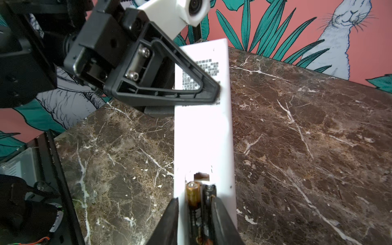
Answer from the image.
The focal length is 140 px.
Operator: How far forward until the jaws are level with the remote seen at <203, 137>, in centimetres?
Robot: approx. 3.1 centimetres
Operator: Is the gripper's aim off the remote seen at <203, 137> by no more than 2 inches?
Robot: yes
